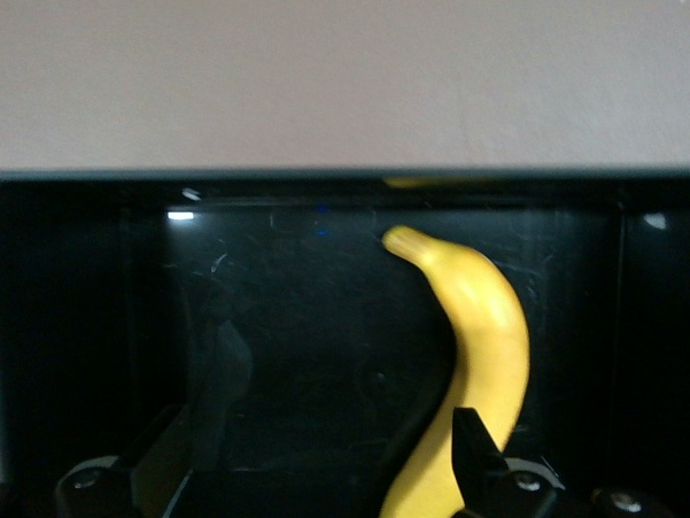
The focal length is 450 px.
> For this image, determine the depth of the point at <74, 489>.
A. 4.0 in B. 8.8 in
A
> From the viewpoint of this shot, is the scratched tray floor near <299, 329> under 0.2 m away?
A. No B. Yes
A
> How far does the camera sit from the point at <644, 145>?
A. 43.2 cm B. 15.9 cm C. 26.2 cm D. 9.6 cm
C
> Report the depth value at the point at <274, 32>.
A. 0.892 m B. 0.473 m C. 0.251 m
C
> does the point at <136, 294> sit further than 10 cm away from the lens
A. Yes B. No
A
